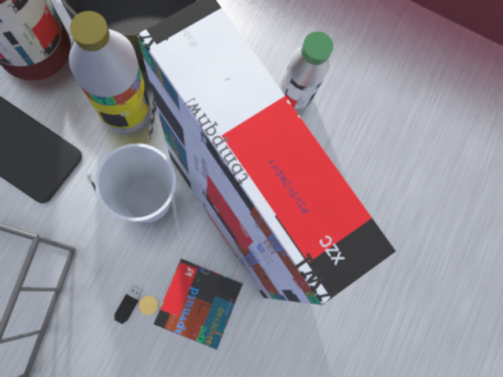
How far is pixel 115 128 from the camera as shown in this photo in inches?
23.06

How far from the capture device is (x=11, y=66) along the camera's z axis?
56.7 centimetres

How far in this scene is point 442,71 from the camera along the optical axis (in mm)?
653

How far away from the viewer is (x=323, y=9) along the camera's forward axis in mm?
656

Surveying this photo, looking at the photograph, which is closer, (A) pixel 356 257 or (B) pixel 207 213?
(A) pixel 356 257

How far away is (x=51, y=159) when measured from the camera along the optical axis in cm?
57.8

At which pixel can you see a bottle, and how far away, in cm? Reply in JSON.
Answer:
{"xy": [307, 70], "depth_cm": 51.9}

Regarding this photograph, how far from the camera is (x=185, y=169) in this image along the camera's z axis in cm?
51.9

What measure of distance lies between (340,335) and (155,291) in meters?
0.216

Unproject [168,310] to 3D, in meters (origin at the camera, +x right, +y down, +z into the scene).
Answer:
(-0.081, 0.119, 0.490)

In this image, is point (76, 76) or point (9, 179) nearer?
point (76, 76)

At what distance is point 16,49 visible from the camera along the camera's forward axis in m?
0.527

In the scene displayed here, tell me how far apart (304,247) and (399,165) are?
370 millimetres

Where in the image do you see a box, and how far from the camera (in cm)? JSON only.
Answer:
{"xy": [198, 304], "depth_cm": 49.3}

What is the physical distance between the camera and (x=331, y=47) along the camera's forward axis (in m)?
0.498

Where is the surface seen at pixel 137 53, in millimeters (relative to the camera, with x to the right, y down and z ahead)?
(-128, -152, 568)

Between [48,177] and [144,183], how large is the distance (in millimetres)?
107

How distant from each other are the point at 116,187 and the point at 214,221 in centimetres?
11.3

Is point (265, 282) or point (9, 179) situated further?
point (9, 179)
